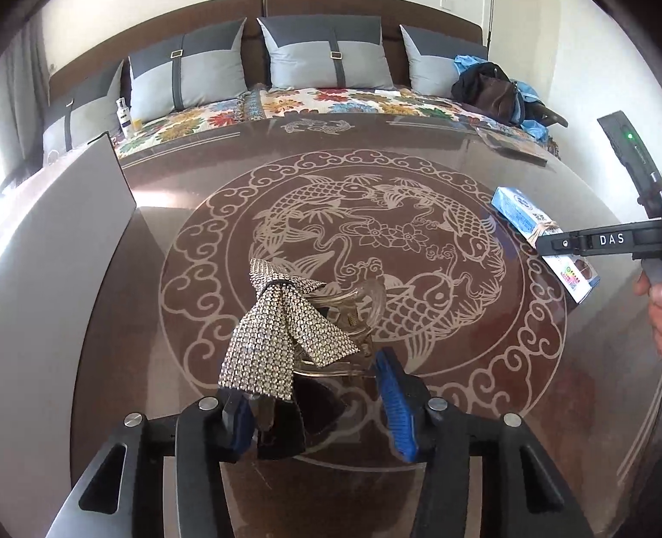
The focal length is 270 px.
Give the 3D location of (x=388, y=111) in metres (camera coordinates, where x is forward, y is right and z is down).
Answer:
(0.720, 0.184, -0.499)

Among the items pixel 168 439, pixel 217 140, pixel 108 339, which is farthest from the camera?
pixel 217 140

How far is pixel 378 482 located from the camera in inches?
3.73

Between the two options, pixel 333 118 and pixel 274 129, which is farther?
pixel 333 118

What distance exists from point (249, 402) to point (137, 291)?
15.0 centimetres

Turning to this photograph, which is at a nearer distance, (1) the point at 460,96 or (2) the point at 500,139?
(2) the point at 500,139

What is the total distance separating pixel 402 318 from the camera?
0.157m

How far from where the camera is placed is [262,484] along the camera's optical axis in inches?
3.61

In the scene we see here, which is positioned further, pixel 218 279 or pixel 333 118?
pixel 333 118

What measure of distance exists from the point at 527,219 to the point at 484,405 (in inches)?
7.45

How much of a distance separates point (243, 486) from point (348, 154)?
13.27 inches

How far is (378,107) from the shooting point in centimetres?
72.8

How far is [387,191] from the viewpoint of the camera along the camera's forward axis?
252 millimetres

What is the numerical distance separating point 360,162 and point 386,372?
258 mm

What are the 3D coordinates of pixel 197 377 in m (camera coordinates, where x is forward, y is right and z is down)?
(0.127, -0.075, 0.061)

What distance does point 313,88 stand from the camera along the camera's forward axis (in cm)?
92.9

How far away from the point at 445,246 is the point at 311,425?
0.167 m

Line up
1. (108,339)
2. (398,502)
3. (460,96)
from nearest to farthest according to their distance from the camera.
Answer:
(398,502)
(108,339)
(460,96)

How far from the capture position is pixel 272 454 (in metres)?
0.098

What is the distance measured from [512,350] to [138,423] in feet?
0.666

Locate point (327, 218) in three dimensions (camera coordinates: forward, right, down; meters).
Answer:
(0.219, -0.003, -0.042)

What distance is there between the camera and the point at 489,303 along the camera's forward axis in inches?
6.54

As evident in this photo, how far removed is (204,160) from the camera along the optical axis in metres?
0.308
